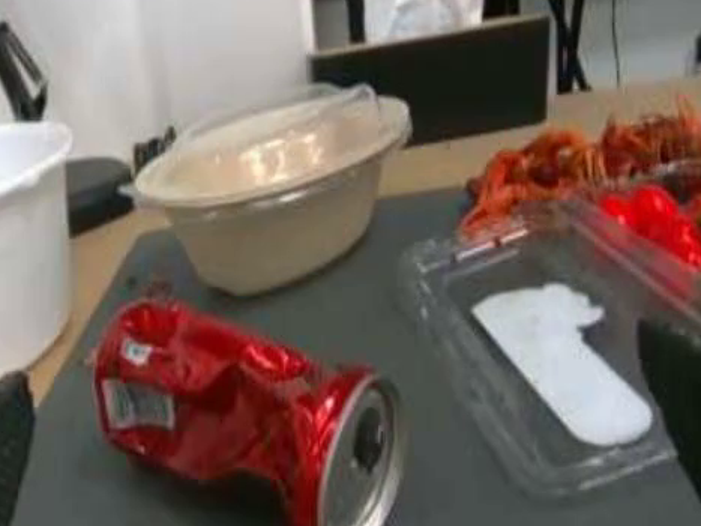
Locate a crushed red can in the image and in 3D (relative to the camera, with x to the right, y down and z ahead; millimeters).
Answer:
[242, 427], at (-40, 45, 263)

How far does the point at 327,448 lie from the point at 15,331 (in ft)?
0.819

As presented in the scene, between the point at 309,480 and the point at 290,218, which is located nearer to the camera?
the point at 309,480

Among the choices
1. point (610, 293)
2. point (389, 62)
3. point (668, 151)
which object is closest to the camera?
point (610, 293)

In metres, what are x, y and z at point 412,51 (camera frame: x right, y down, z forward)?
(0.054, -0.146, 0.700)

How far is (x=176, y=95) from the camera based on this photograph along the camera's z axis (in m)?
0.762

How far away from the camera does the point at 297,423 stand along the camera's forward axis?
23.9 cm

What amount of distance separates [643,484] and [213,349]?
169 mm

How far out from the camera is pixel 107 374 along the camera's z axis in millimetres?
298

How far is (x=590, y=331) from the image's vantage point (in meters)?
0.365

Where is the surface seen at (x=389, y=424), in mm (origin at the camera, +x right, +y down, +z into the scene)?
(13, 44, 268)

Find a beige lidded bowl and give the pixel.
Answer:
(275, 185)

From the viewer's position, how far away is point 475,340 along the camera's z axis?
37.5 cm

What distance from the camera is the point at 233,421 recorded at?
267 mm

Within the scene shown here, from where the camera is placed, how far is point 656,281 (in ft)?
1.203

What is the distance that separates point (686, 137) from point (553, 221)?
0.145 meters

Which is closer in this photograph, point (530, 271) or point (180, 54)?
point (530, 271)

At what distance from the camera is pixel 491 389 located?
1.099ft

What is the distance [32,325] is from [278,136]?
19.4cm
